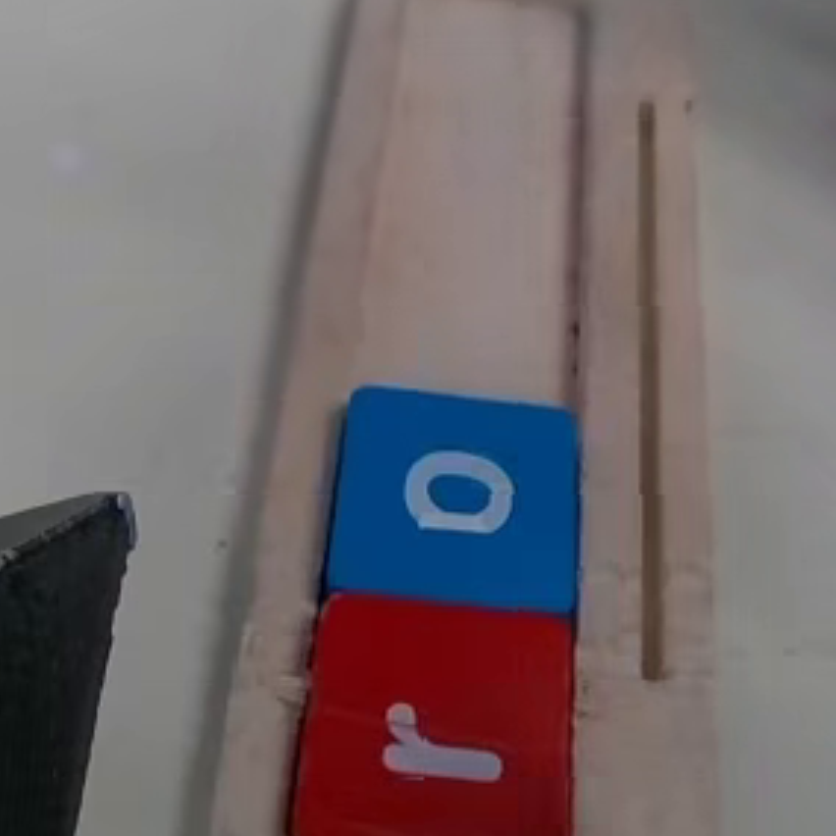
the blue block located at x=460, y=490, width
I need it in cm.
Around 3.1 centimeters, I'd say.
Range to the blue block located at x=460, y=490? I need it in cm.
15.0 centimeters, roughly.
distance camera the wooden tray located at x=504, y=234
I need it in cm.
18.1 centimeters.
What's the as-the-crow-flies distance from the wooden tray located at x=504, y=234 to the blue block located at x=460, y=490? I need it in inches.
Best guess: 2.0 inches.
